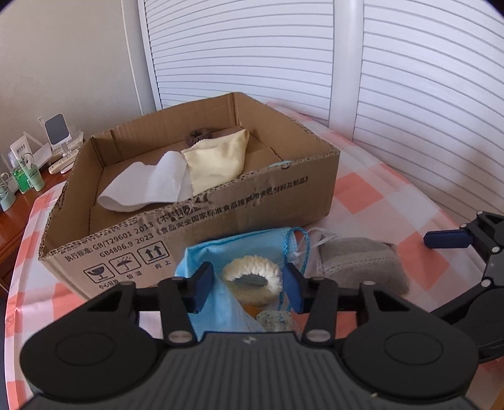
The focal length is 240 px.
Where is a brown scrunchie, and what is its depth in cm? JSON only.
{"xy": [200, 134], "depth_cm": 35.3}
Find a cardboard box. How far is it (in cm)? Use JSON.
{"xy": [93, 248], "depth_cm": 13.0}
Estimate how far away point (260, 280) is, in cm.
15.0
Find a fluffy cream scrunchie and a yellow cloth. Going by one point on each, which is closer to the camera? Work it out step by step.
Fluffy cream scrunchie: pixel (249, 294), depth ≈ 14.7 cm
Yellow cloth: pixel (216, 161), depth ≈ 26.9 cm
Comparison: 14.7 < 26.9
Closer to the camera: fluffy cream scrunchie
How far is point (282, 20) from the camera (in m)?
0.353
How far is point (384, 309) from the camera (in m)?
0.075
